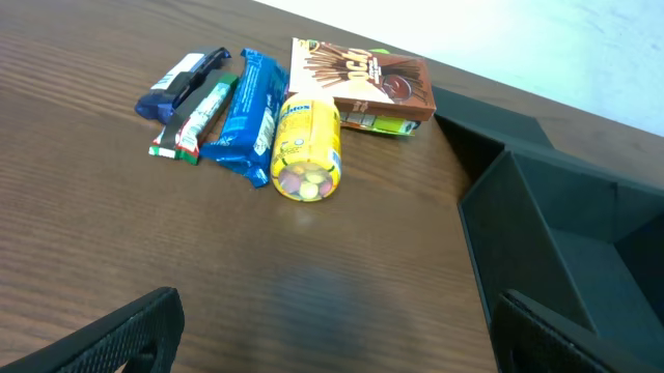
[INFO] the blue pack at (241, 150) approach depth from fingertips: 17.8cm
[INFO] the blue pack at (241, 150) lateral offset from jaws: 7.3cm left
